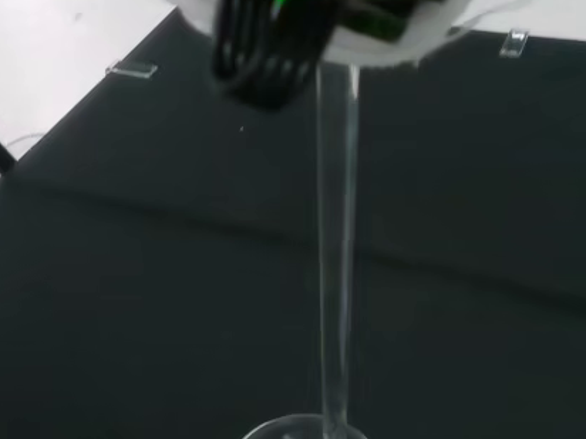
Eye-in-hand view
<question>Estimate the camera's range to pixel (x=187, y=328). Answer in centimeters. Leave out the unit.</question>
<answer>55.2</answer>
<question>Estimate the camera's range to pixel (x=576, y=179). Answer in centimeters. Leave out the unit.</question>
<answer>65.2</answer>
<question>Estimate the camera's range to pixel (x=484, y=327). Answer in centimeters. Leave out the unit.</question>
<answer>54.2</answer>
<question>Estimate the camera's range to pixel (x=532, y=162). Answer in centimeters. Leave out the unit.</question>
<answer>67.2</answer>
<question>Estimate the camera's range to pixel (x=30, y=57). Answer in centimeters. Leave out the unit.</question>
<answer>232.9</answer>
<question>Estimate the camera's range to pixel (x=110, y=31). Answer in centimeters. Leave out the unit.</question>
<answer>242.5</answer>
